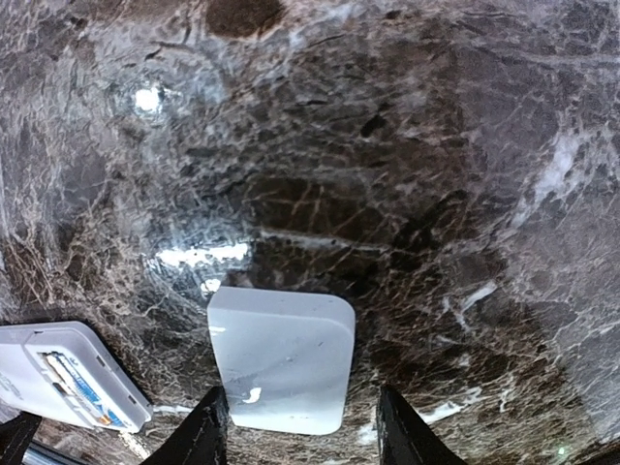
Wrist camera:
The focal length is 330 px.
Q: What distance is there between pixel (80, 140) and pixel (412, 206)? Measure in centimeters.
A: Looks like 8.3 cm.
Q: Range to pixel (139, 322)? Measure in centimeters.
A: Approximately 9.7 cm.
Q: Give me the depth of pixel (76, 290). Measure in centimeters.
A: 9.5 cm from the camera.
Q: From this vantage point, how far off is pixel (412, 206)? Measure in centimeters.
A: Depth: 6.9 cm.
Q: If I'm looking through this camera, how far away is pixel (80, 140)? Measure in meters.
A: I'd estimate 0.071 m.
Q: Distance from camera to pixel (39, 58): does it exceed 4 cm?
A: yes
